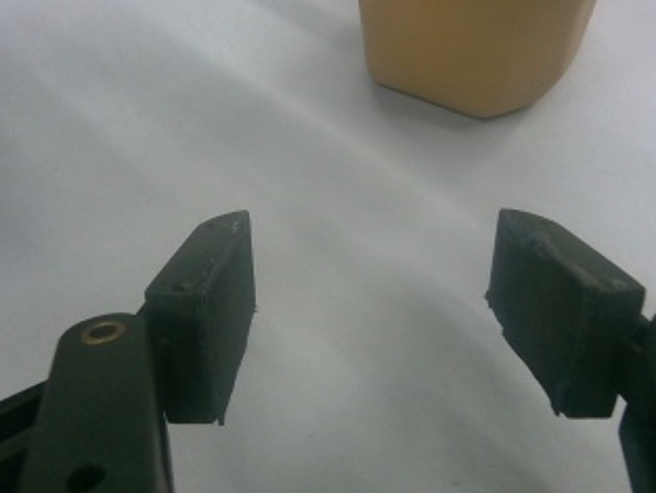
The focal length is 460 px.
Next, the distance between the surface at x=210, y=458 and the surface at x=631, y=336. Report lengths in centimetres. Return JSON. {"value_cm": 9.7}
Find the depth of the surface at x=170, y=277. Report lengths in centimetres. Return JSON. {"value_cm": 7.5}
the camera and the surface at x=587, y=70 more than 8.7cm apart? Return JSON. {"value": true}
